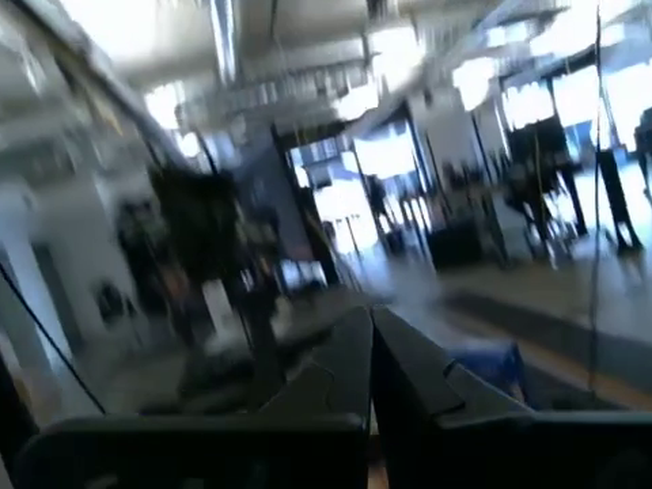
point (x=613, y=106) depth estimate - 3.50m
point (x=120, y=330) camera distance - 3.95m
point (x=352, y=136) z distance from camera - 4.36m
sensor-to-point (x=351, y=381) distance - 0.07m
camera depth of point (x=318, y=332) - 1.10m
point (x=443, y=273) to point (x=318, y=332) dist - 3.55m
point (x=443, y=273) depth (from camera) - 4.44m
